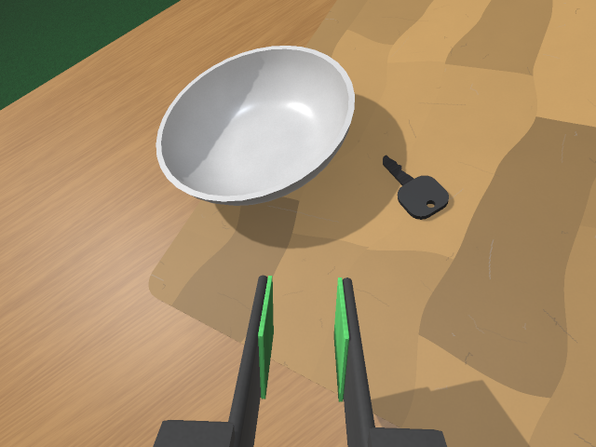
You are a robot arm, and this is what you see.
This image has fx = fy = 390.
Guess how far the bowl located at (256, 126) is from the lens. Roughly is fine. The bowl located at (256, 126) sits about 233 mm away.
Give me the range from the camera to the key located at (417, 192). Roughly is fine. 185 mm.
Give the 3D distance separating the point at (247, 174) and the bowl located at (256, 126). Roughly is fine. 36 mm or so.
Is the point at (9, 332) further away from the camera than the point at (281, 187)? Yes
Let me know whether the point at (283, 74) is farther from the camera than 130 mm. Yes
